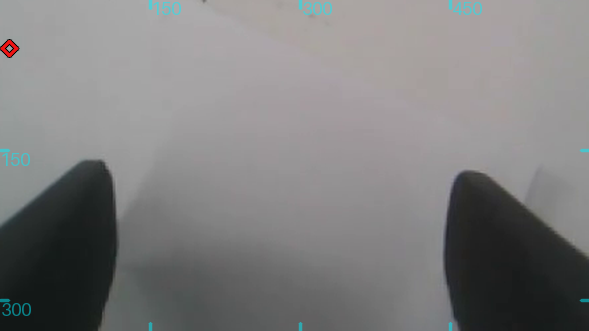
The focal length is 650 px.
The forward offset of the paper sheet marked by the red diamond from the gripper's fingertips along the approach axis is 4.8 cm.
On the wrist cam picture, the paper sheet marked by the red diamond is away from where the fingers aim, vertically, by 2.2 cm up.
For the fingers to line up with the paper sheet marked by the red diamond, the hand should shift 6.7 cm left.
